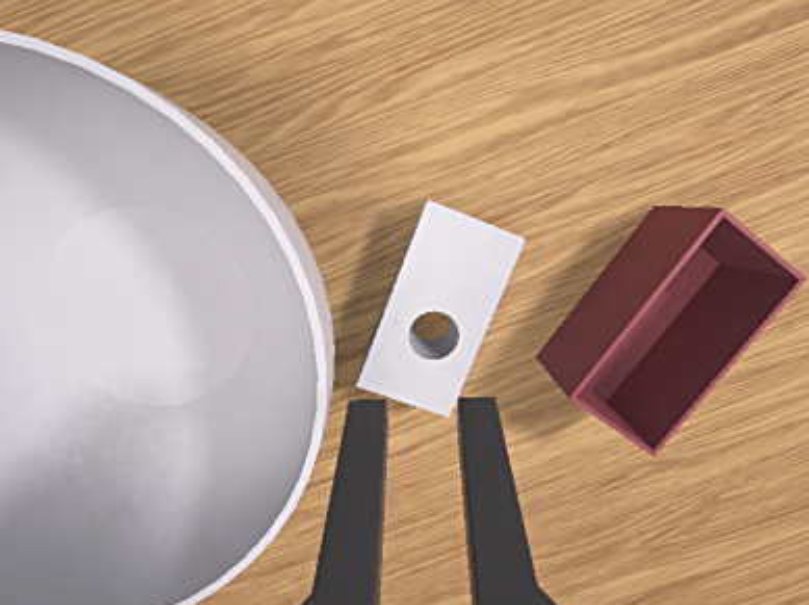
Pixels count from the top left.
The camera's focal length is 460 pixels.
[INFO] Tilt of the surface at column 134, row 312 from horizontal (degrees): 0
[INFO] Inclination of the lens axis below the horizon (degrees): 77
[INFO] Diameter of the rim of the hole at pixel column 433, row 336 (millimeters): 29
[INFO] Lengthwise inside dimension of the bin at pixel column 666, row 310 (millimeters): 116
